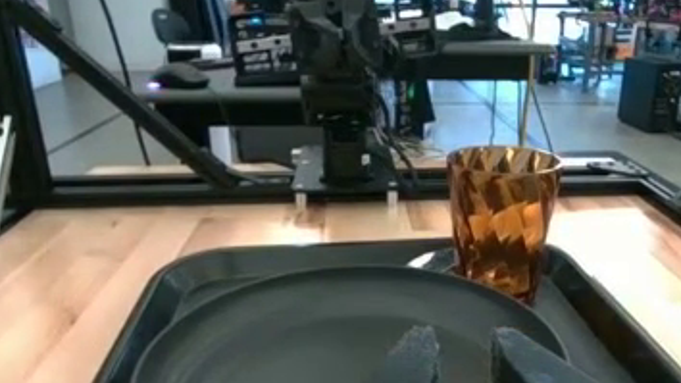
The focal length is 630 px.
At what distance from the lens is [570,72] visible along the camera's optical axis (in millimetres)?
6050

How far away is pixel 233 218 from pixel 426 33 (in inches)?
11.61

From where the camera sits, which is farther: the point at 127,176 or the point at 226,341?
the point at 127,176

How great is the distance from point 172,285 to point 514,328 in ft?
0.933

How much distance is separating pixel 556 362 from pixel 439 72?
3.623ft

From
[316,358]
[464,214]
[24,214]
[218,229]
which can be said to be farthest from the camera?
[24,214]

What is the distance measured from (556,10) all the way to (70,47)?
17.004 feet

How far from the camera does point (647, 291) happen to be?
1.650ft

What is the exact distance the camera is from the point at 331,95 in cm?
71.9

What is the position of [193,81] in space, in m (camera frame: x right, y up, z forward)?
(-0.266, 0.199, 1.209)

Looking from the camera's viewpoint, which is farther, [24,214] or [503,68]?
[503,68]

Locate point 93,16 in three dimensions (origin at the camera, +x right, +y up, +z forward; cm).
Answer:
(-196.9, 139.6, 542.0)

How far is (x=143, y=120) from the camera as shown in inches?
29.15

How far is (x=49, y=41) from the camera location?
71.2 cm

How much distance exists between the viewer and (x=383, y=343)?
16.59 inches

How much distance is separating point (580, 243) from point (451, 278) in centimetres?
23.1

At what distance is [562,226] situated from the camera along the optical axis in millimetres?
657

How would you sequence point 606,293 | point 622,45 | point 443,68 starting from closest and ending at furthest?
1. point 606,293
2. point 443,68
3. point 622,45

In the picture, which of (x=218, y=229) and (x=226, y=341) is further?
(x=218, y=229)

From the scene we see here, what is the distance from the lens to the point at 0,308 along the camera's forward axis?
531mm

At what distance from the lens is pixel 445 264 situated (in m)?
0.545

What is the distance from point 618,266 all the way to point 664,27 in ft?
16.762

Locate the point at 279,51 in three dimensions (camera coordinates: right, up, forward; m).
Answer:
(-0.054, 0.129, 0.605)
